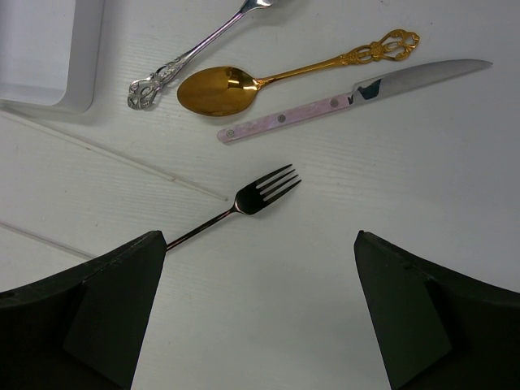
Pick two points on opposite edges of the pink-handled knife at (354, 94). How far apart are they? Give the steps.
True size ≈ 22.5 cm
Edges: (217, 135), (475, 59)
Apparent size = √((475 - 217)² + (135 - 59)²) = 269 px
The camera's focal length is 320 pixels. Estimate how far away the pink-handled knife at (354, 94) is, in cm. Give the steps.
Distance from the camera = focal length × true size / apparent size = 320 × 22.5 / 269 = 26.8 cm
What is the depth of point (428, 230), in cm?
27.4
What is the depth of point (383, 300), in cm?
11.3
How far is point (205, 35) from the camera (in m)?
0.28
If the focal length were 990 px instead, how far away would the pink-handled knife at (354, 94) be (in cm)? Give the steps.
Distance from the camera = focal length × true size / apparent size = 990 × 22.5 / 269 = 82.8 cm
